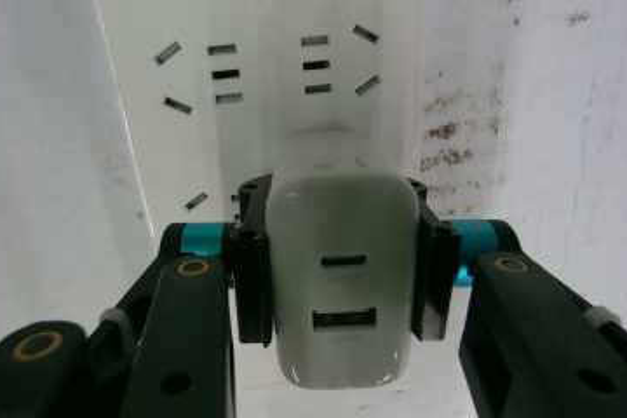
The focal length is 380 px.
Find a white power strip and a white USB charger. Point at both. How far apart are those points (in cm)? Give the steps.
White power strip: pixel (272, 79), depth ≈ 10.5 cm
White USB charger: pixel (338, 279), depth ≈ 8.3 cm
Offset across the image ≈ 5.4 cm
Depth offset = 10.5 − 8.3 = 2.2 cm
Total distance = √(offset across the image² + depth offset²) = √(5.4² + 2.2²) = 5.8 cm
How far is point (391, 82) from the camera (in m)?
0.109
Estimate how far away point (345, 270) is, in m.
0.082
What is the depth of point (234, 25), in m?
0.100
